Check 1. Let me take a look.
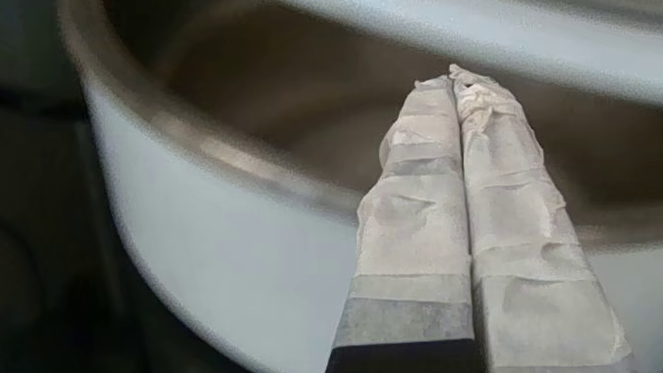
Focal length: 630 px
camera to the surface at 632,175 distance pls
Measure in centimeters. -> 28.5 cm
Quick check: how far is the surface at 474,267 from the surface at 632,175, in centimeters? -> 23.4 cm
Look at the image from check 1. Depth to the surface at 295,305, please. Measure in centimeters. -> 20.6 cm
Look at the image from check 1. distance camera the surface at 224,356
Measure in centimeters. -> 25.3 cm
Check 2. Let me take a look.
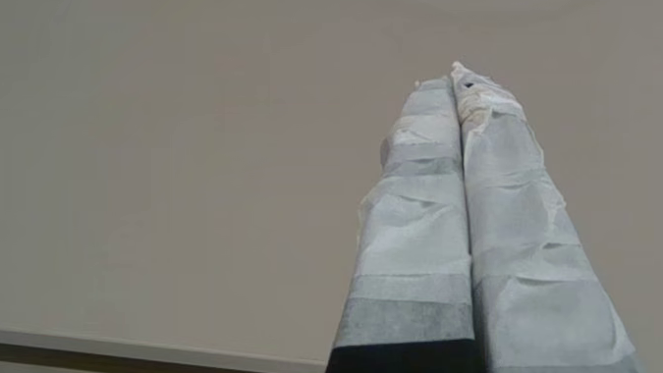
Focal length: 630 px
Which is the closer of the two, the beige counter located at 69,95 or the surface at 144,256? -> the surface at 144,256
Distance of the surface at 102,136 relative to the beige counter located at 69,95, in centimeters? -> 3.0 cm
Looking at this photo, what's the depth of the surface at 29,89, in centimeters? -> 30.1 cm
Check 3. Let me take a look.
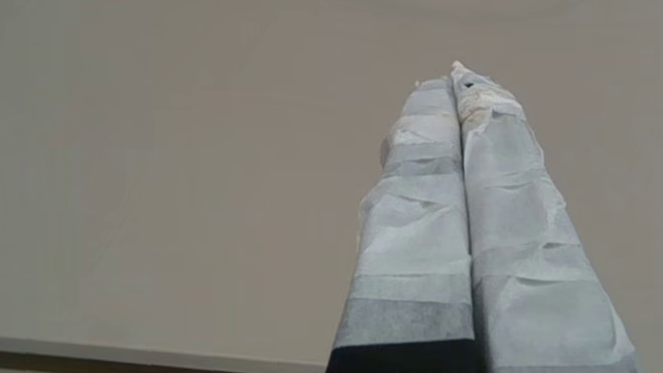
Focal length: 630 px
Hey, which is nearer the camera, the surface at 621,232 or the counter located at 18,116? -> the surface at 621,232
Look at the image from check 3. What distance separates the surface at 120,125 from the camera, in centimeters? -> 28.8 cm
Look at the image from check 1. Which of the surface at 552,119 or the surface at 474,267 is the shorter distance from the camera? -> the surface at 474,267
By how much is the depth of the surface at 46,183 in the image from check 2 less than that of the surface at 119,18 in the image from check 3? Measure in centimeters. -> 5.0 cm
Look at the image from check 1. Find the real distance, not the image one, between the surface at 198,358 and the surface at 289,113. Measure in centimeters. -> 14.7 cm
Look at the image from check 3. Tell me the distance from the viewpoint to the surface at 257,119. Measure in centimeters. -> 28.6 cm
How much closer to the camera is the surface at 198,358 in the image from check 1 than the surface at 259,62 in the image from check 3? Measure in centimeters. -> 5.1 cm
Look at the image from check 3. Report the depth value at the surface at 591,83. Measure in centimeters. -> 28.6 cm
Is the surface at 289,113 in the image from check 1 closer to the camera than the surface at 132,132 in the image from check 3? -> nope
